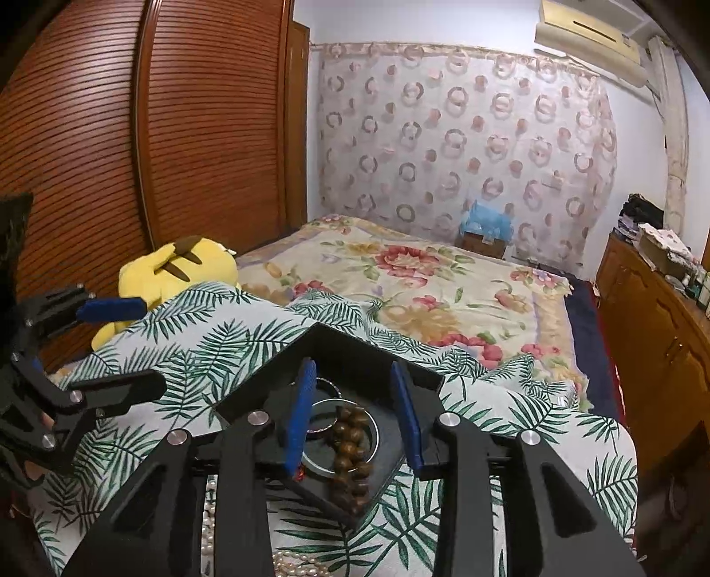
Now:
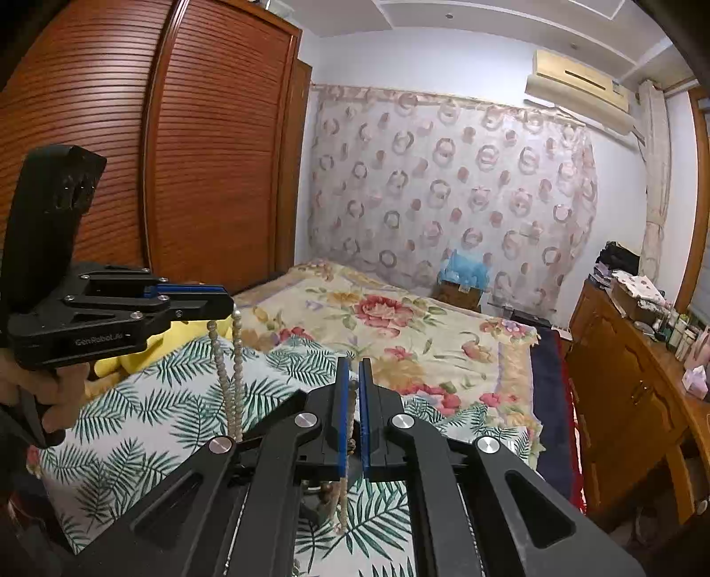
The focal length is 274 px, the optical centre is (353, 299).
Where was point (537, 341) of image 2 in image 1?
[570, 291]
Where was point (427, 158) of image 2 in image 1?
[439, 108]
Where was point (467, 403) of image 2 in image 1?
[510, 354]
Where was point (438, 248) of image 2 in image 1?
[457, 200]
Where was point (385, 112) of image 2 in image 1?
[391, 65]
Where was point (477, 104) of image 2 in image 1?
[487, 53]
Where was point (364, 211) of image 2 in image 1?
[377, 165]
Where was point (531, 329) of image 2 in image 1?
[563, 279]
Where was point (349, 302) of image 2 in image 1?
[369, 254]
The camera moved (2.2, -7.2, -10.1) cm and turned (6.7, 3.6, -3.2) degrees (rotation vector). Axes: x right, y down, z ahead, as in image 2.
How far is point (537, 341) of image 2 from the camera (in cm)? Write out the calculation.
In image 1: (570, 291)
Lens distortion: too large to triangulate
Depth ≈ 111.2 cm
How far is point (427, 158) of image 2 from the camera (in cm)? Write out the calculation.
In image 1: (439, 108)
Lens distortion: too large to triangulate
Depth ≈ 177.5 cm
